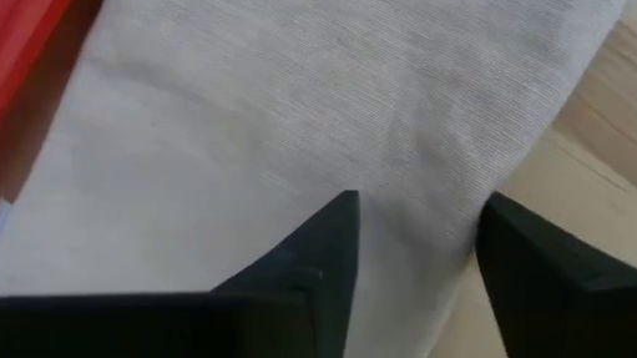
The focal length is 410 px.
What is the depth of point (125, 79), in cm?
11.3
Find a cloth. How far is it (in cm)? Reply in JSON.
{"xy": [334, 51], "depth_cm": 10.6}
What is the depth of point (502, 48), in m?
0.098
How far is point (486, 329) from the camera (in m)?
0.105
